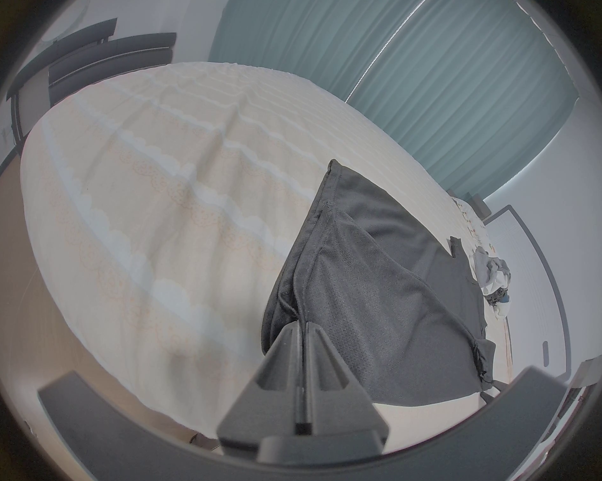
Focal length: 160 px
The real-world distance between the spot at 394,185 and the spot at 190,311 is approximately 42 centimetres.
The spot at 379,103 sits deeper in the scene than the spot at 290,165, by 90 centimetres.
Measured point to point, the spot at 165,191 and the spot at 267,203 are 9 centimetres apart.
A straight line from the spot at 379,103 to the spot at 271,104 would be 143 centimetres long.
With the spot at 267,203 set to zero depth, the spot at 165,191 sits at -4 centimetres.
